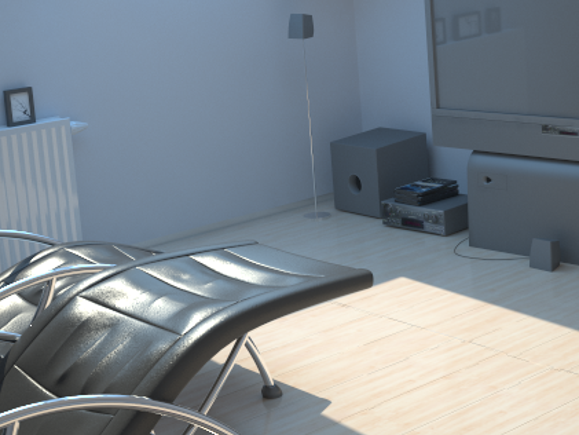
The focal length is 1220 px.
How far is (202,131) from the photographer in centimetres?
683

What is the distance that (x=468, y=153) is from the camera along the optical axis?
22.6ft

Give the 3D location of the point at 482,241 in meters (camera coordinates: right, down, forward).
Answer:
(0.97, 0.12, 6.14)

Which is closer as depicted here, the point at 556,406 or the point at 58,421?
the point at 58,421

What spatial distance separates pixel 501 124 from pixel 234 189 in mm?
1762

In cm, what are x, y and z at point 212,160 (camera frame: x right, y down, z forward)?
(-43, -32, 690)

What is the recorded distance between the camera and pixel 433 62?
6160 mm

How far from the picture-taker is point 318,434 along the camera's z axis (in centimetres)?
415

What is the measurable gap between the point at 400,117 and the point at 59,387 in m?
4.25

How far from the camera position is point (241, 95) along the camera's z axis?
6.96 metres

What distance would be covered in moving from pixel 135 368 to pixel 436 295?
2.55 m

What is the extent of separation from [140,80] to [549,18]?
7.30 feet

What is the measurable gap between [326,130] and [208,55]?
0.98 m

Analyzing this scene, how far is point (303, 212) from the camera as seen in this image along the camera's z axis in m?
7.20

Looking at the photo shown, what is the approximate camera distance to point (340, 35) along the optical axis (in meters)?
7.35

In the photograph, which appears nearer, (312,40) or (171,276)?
(171,276)

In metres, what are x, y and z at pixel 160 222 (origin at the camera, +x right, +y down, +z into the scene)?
(-0.70, 0.02, 6.74)

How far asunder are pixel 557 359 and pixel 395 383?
0.63 m

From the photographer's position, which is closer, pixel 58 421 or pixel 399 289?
pixel 58 421

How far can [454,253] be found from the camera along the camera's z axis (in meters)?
6.09

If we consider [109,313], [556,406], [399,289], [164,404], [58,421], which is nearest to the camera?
[164,404]

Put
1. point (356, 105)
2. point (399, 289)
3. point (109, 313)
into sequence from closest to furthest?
1. point (109, 313)
2. point (399, 289)
3. point (356, 105)

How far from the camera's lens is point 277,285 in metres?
3.46
